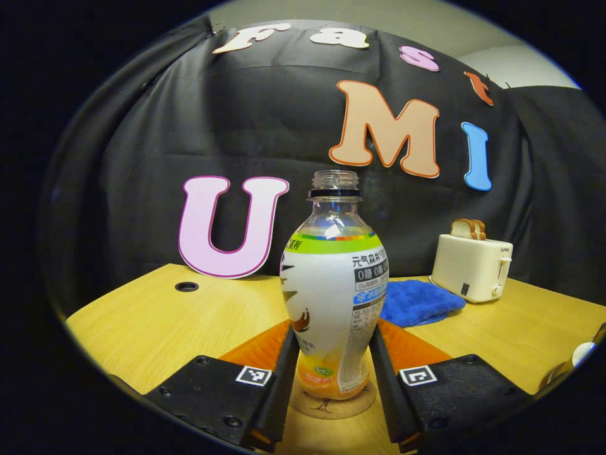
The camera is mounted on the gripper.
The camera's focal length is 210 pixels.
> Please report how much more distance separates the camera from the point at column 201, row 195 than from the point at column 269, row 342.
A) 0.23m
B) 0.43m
B)
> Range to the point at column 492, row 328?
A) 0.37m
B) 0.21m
B)
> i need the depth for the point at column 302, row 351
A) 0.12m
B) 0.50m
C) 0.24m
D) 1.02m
A)
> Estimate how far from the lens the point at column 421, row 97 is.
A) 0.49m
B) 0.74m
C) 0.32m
A)
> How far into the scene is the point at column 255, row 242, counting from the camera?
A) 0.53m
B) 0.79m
A)
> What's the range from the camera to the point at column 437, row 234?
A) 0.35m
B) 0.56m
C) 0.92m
B)
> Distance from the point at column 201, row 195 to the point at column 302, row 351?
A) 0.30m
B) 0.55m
B)
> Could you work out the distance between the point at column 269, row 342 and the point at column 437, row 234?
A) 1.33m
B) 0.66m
B)
